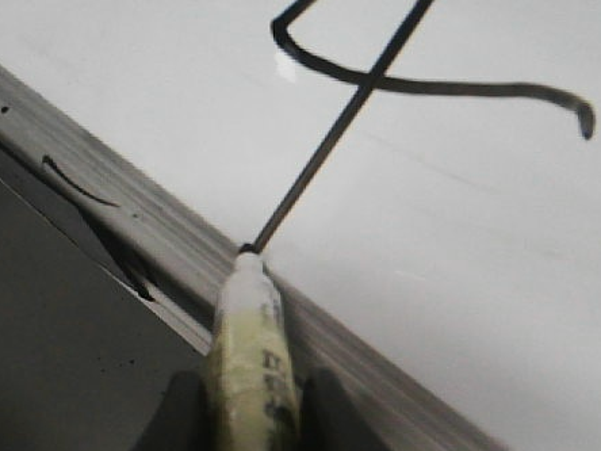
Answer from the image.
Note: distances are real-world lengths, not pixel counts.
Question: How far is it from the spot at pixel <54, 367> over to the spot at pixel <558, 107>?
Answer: 112.1 centimeters

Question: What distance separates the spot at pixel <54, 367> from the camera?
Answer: 111.7 centimeters

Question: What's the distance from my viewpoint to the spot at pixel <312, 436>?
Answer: 9.4 centimeters

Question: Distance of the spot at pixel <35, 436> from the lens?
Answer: 105.9 centimeters

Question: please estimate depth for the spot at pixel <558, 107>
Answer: 13.8 centimeters

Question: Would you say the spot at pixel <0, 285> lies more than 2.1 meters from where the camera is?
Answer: nope

